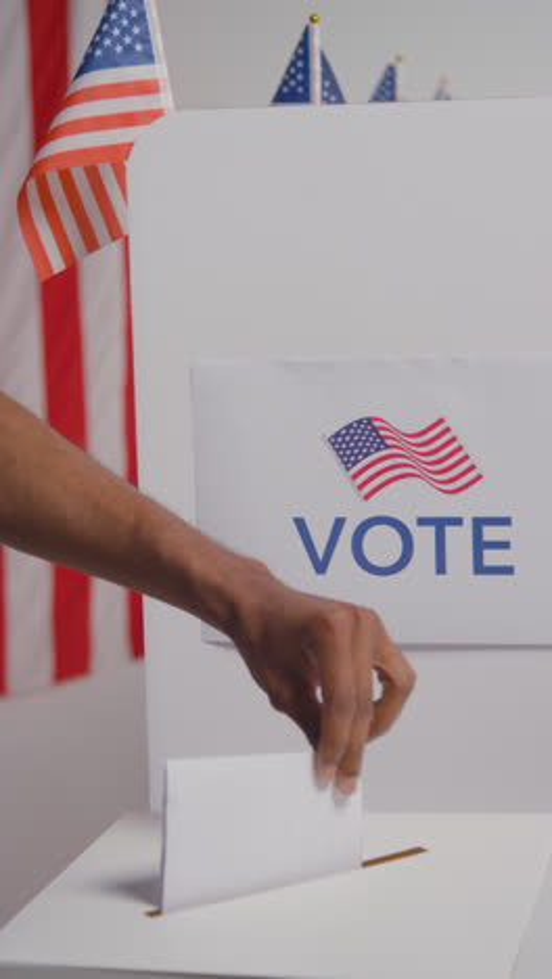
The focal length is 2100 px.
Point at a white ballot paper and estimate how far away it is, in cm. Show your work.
Pixel: (251, 827)
Edges: (164, 839), (360, 814)
Size in the image = √((360 - 164)² + (839 - 814)²) = 198 px
True size ≈ 13.0 cm
Depth = focal length · true size / size in the image = 2100 · 13.0 / 198 = 137.9 cm
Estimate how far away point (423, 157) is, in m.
1.603
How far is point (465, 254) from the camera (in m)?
1.611
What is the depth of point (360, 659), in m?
1.274
